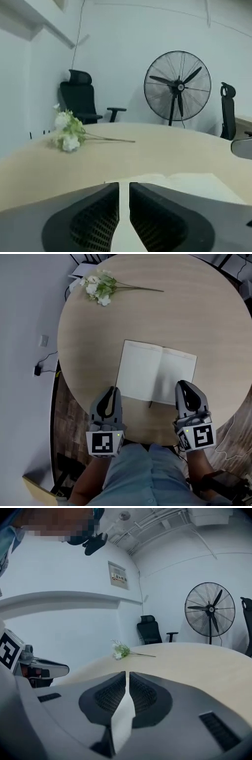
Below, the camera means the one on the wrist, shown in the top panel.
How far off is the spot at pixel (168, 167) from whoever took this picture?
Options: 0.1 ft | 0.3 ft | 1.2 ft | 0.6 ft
1.2 ft
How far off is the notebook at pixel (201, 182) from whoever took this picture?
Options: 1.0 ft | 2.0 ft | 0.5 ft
1.0 ft
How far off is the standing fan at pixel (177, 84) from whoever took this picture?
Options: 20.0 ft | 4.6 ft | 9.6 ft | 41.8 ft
4.6 ft
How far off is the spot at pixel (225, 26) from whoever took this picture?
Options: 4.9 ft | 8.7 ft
4.9 ft
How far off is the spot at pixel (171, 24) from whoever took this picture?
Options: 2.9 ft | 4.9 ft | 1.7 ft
4.9 ft
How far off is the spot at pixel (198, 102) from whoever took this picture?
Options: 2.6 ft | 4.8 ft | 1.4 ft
4.8 ft
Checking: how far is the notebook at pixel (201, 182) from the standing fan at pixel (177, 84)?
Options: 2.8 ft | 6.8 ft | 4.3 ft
4.3 ft
